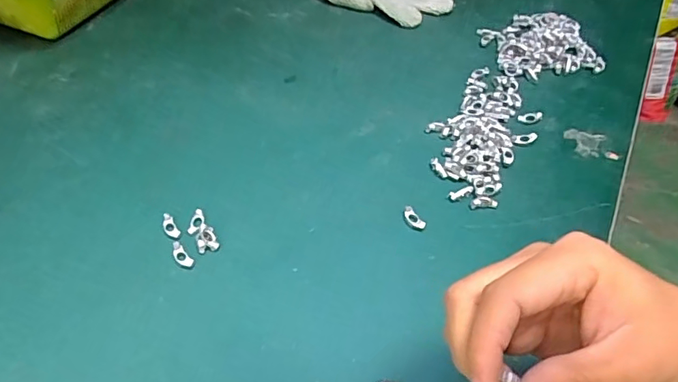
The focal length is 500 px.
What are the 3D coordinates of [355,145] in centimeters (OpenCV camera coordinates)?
(1.4, -4.0, 43.7)

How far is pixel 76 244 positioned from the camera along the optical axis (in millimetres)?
365

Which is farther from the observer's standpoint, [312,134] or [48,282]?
[312,134]

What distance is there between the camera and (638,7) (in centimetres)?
58.8

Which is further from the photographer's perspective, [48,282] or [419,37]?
[419,37]

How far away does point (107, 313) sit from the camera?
1.074 ft

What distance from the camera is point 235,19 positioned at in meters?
0.58

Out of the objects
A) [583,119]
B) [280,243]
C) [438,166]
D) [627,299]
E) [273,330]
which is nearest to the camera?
[627,299]

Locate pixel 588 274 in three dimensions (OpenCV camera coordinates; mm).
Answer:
(94, 31, 187)

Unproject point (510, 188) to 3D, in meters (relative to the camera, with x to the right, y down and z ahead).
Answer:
(0.135, -0.002, 0.392)

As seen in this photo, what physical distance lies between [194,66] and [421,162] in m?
0.26

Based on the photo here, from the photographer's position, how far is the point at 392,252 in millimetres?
358

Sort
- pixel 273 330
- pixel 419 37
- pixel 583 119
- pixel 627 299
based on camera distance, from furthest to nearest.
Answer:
pixel 419 37 → pixel 583 119 → pixel 273 330 → pixel 627 299

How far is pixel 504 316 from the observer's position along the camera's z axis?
18.0 centimetres

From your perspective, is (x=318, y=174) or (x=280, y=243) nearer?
(x=280, y=243)

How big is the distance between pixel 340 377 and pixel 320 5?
1.474ft

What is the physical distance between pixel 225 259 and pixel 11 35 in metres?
0.41

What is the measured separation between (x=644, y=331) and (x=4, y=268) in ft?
1.26

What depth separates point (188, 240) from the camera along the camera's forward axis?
14.22 inches

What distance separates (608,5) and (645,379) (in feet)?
1.79

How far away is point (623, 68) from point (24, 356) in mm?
563

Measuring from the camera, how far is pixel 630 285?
0.19m

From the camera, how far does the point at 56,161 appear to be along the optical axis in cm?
42.1
